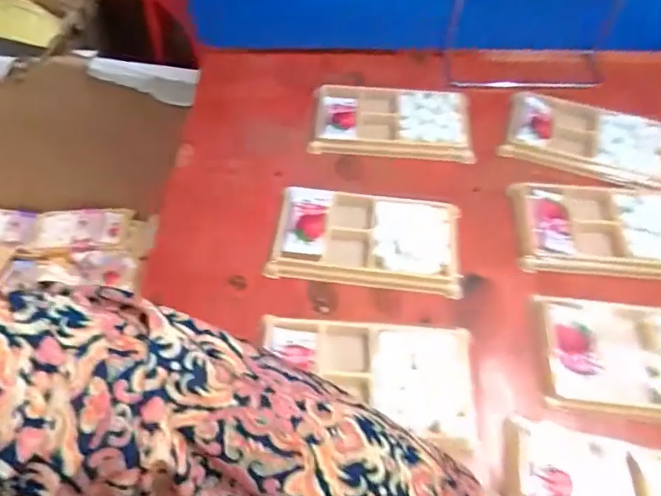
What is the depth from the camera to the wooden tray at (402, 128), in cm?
42.9
